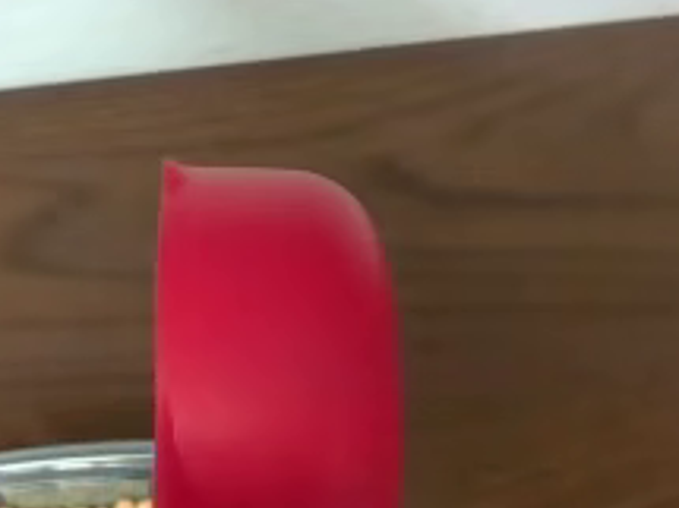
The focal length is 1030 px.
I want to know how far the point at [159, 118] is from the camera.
About 0.483 m from the camera.
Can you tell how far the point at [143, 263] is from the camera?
That's 0.440 m.
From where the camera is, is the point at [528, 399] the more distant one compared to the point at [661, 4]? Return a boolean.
False
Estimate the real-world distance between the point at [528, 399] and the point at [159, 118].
Straight line: 0.208 m.
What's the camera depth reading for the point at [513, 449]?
Roughly 0.414 m from the viewpoint.
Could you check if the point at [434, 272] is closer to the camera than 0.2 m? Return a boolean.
False
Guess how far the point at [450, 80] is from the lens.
The camera is 0.515 m from the point at [450, 80].
